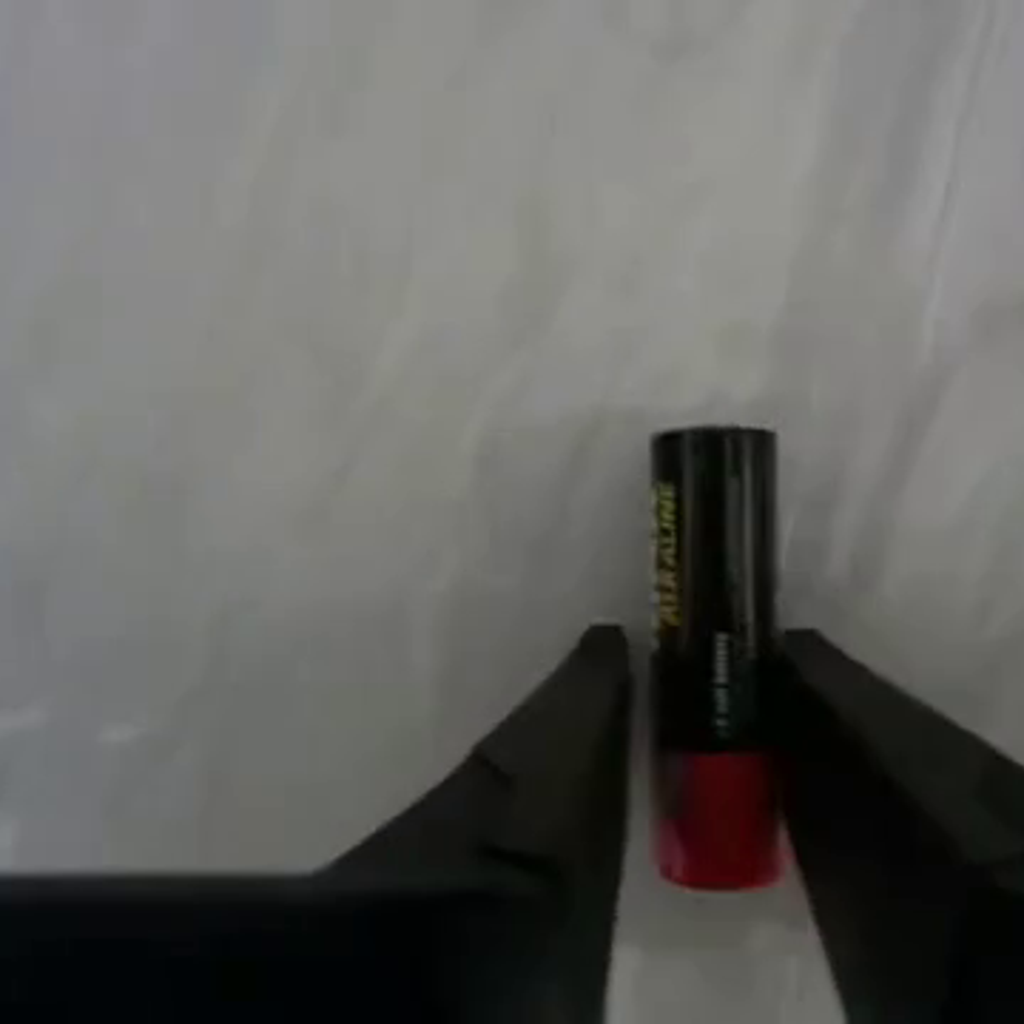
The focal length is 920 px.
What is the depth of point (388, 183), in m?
0.099
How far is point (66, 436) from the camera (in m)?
0.101
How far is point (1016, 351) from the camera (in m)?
0.100
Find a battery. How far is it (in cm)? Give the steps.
Position in the image: (712, 459)
Edges: (712, 427), (716, 888)
Size in the image = sqrt((716 - 712)**2 + (888 - 427)**2) = 461 px
Real size ~ 4.6 cm
Distance from the camera = focal length * real size / size in the image = 920 * 4.6 / 461 = 9.2 cm
